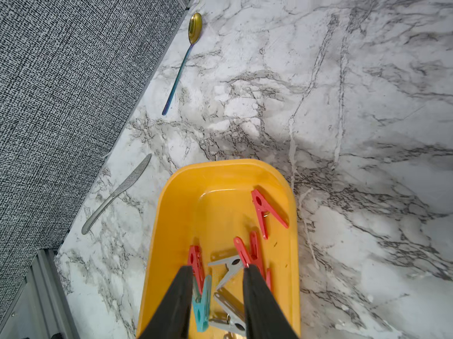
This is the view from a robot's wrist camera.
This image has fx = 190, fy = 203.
Which of the knife at x=132, y=178 or the red clothespin at x=194, y=257 is nearest the gripper's fingertips?
=> It's the red clothespin that's closer.
